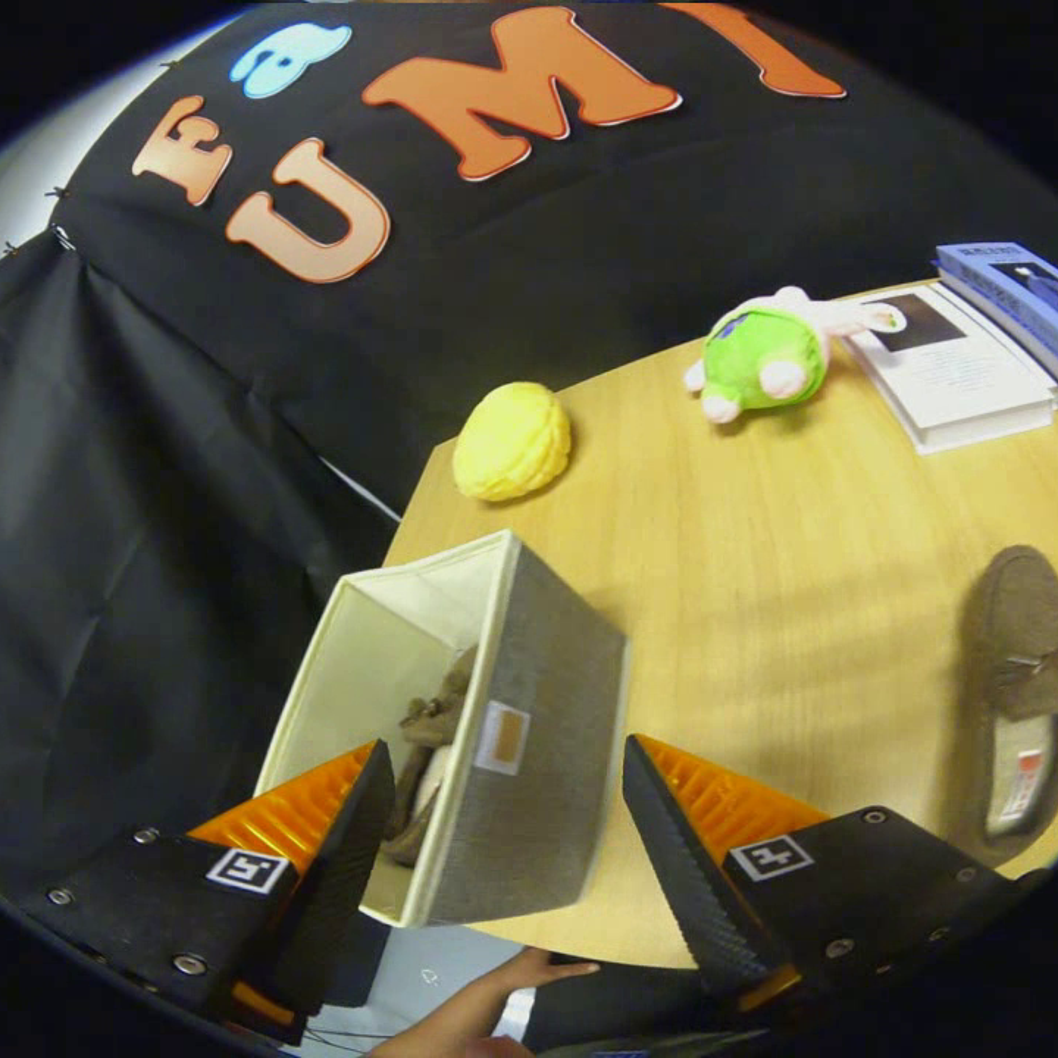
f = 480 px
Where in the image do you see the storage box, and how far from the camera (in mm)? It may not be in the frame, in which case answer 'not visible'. (490, 735), 214 millimeters
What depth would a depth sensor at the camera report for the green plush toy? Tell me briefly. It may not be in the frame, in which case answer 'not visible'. 338 millimeters, roughly.
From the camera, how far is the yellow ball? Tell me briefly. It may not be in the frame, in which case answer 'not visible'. Depth: 549 millimeters.
